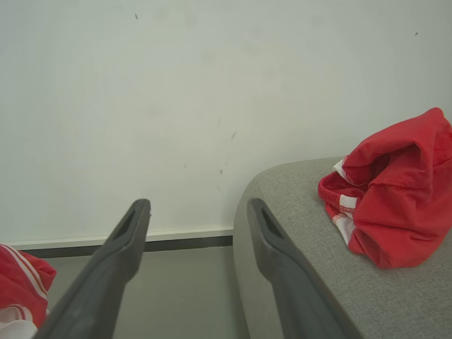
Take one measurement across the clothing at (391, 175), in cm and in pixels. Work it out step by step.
Actual span: about 12.5 cm
Endpoints: (363, 141), (443, 238)
Span in the image = sqrt((443 - 363)^2 + (238 - 141)^2) = 126 px
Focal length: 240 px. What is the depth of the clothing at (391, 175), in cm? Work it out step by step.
Distance from the camera = focal length * actual span / span in the image = 240 * 12.5 / 126 = 23.8 cm
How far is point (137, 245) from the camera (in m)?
0.091
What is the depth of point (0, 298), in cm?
21.1
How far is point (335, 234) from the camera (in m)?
0.282
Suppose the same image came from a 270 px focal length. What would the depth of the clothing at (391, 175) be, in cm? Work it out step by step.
Distance from the camera = focal length * actual span / span in the image = 270 * 12.5 / 126 = 26.8 cm
